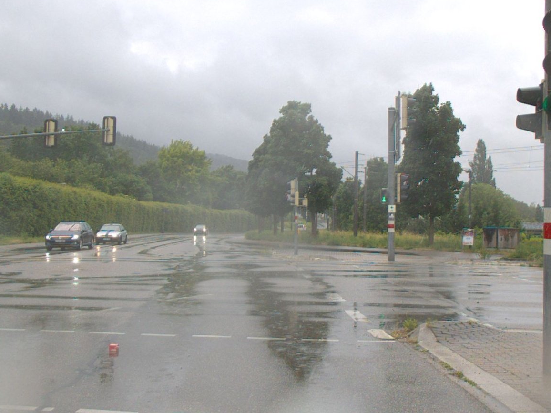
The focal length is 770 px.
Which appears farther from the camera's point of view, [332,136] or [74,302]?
[332,136]

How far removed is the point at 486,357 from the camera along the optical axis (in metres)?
8.55

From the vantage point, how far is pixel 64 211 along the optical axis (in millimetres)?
58852

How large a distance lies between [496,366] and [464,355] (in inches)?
27.7

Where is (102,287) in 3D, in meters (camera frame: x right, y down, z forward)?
(-3.84, 1.70, 16.91)

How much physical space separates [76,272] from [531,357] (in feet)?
50.2

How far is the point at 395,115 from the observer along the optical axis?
3334 centimetres

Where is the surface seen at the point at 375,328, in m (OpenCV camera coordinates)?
(1.38, 1.61, 10.69)

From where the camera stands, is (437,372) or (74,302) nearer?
(437,372)

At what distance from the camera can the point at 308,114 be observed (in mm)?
55172

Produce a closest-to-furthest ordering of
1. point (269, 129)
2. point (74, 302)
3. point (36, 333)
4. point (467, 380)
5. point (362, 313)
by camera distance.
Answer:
1. point (467, 380)
2. point (36, 333)
3. point (362, 313)
4. point (74, 302)
5. point (269, 129)

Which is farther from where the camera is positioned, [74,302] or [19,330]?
[74,302]

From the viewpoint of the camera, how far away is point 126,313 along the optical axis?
12.1 m

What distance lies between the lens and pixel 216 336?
10.0 m

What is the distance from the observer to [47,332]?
32.9 ft

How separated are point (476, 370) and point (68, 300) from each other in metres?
8.61

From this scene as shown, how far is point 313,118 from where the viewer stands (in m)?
53.5

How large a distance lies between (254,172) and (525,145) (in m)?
56.1

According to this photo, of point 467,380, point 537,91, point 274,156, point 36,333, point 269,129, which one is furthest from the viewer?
point 269,129

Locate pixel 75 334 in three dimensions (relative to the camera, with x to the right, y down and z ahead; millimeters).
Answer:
(-2615, 1593, 9972)

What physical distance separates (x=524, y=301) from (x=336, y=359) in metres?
2.04

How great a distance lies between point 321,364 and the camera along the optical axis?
8102 millimetres

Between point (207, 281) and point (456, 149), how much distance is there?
3077cm
